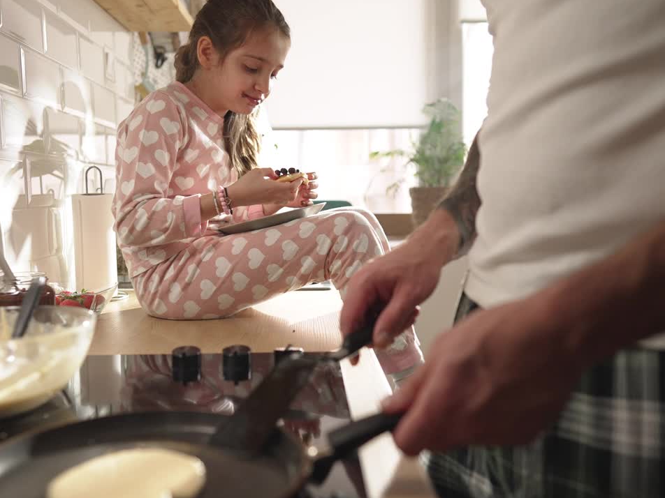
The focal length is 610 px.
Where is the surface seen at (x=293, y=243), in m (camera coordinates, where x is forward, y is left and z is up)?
(1.25, 0.08, 0.01)

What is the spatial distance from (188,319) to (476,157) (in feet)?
2.38

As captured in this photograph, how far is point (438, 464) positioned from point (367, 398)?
14 centimetres

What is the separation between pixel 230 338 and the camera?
1049mm

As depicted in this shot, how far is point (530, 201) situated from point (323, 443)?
10.5 inches

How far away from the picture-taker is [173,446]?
0.42 m

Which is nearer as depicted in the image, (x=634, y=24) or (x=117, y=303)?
(x=634, y=24)

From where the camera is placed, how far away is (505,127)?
22.9 inches

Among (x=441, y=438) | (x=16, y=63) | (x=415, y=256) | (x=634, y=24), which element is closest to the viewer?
(x=441, y=438)

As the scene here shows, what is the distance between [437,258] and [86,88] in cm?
118

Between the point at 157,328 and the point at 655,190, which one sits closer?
the point at 655,190

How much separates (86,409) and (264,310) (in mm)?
828

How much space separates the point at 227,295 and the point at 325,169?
1838 mm

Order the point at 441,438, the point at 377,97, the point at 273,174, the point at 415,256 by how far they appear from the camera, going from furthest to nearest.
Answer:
the point at 377,97 → the point at 273,174 → the point at 415,256 → the point at 441,438

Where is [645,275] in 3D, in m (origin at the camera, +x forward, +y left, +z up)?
(0.35, -0.18, -0.01)

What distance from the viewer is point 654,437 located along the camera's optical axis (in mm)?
469

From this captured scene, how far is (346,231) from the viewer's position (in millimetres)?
1257

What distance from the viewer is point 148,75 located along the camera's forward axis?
7.05ft

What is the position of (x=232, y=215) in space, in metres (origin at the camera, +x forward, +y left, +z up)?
(1.62, 0.27, 0.09)

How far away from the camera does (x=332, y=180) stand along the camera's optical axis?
300 centimetres

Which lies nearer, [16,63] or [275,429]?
[275,429]

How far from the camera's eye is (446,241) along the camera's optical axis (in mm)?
704

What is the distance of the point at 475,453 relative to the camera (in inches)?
23.7
